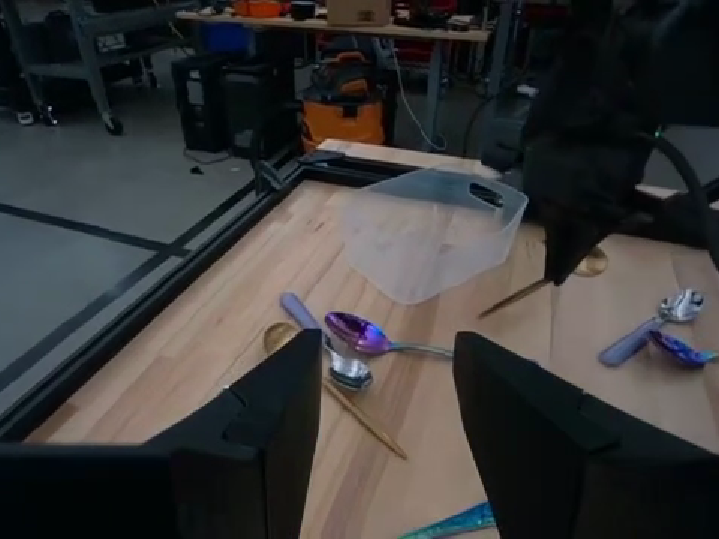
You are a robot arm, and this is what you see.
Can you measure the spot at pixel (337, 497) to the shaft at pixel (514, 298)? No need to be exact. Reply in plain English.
My estimate is 0.3 meters.
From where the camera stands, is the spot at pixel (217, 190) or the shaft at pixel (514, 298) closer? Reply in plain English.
It's the shaft at pixel (514, 298).
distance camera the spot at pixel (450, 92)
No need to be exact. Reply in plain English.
Roughly 3.8 meters from the viewpoint.
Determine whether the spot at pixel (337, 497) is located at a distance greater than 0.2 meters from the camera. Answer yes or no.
yes
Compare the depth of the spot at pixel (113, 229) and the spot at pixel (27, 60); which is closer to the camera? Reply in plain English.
The spot at pixel (113, 229) sits closer.
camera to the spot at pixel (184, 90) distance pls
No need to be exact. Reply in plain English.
Close to 2.9 meters.
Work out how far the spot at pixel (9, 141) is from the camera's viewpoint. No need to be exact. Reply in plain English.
Looks like 3.2 meters.
